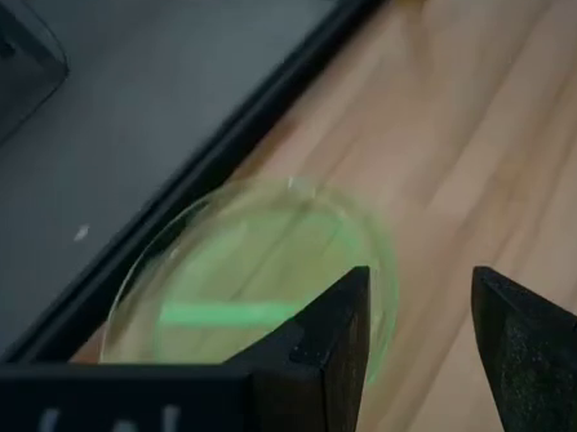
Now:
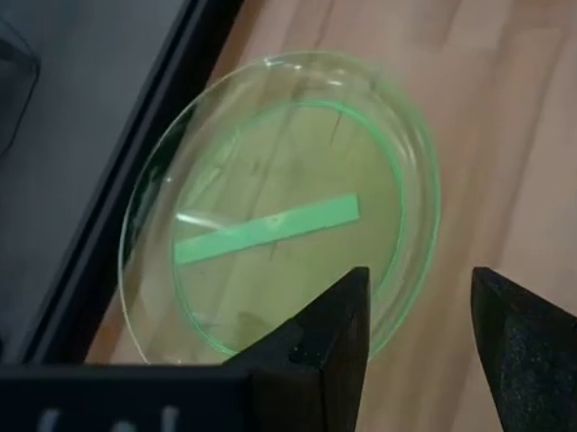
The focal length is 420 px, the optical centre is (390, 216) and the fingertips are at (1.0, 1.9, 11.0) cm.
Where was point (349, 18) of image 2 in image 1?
[359, 164]
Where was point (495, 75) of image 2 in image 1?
[460, 240]
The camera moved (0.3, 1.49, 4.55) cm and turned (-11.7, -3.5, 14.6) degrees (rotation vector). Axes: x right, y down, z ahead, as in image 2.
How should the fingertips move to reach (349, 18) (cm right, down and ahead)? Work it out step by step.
Same point in image 1: (359, 164)
Lens distortion: small
With the camera's turn undone = (359, 164) rotated by (11.7, 3.5, -14.6) degrees = (360, 81)
Parallax in y = 81 - 18 = 63 px
Pixels from centre = 81 - 216 = -135 px
Depth = (focal length × move down - pixels from centre × move ahead) / parallax = (420 × 1.49 - (-135) × 4.55) / 63 = (625.8 - (-614.25)) / 63 = 1240.05 / 63 = 19.7 cm
Right of the camera = (x - centre x) × depth / focal length = (349 - 390) × 19.7 / 420 = -1.9 cm
Down from the camera = (y - centre y) × depth / focal length = (18 - 216) × 19.7 / 420 = -9.3 cm
From the fingertips = (right, down, depth) - fingertips = (-1.9, -9.3, 19.7) - (1.0, 1.9, 11.0) = (-2.9, -11.2, 8.7) cm
Between the fingers? no
